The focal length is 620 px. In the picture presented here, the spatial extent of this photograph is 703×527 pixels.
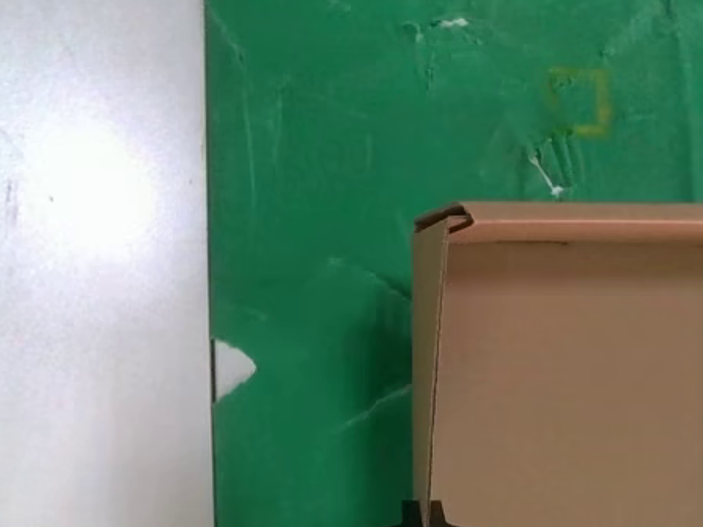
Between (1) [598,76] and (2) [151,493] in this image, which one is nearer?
(2) [151,493]

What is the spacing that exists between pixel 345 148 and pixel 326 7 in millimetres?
67

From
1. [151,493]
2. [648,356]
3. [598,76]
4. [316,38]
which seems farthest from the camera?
[598,76]

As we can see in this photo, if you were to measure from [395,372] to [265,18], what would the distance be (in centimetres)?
16.8

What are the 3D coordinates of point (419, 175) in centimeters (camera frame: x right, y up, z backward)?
(3.2, 4.1, -29.2)

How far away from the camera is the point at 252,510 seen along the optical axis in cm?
25.0

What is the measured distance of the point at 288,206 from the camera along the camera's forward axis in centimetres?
27.1

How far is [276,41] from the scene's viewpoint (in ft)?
0.92

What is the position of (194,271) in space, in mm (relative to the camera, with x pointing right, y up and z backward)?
(-65, -4, -257)

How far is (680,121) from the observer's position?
34.6 centimetres

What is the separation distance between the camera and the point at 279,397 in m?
0.26

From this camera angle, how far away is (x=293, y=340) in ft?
0.87

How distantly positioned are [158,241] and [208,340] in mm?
45

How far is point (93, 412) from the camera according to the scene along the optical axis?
239mm

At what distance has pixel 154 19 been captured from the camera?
267 mm

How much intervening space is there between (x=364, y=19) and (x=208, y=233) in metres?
0.13

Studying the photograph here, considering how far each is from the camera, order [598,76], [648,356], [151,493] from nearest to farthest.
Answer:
[648,356], [151,493], [598,76]

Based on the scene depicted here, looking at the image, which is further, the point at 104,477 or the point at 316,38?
the point at 316,38

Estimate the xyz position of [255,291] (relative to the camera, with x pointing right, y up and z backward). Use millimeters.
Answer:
(-40, -12, -262)

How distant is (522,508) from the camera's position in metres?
0.21

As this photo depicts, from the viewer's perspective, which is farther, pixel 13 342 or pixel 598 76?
pixel 598 76

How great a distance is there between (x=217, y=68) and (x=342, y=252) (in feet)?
0.31

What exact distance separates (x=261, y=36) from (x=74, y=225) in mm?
114
